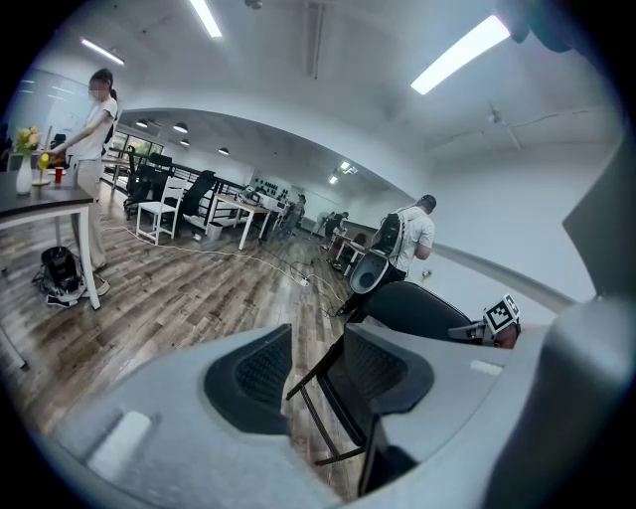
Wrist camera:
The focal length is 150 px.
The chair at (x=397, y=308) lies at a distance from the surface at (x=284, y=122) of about 10.0 ft.
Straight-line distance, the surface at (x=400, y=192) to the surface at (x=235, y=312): 10.9 ft.
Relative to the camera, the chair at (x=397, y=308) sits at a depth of 1.6 ft.
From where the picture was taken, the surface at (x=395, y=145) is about 7.7 ft away.
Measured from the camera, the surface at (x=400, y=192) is 8.8 ft away.
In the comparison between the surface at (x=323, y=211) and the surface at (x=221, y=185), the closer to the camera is the surface at (x=221, y=185).
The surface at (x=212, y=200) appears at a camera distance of 7.9 ft.
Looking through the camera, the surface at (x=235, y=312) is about 4.0 ft away.
